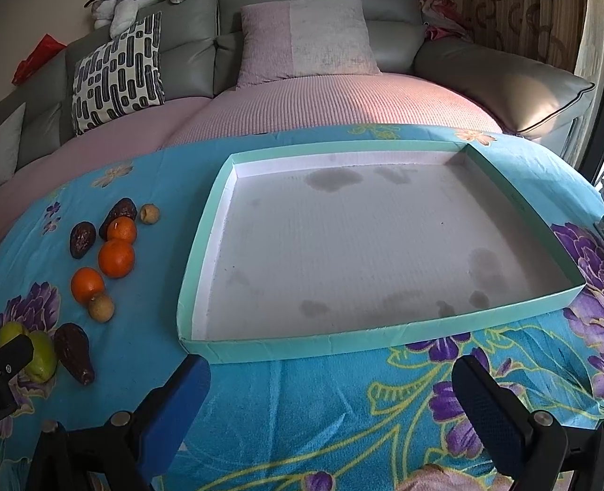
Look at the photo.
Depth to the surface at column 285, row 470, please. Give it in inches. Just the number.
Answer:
4.6
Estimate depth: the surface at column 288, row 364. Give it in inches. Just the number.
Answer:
6.5
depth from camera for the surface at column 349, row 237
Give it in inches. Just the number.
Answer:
9.4
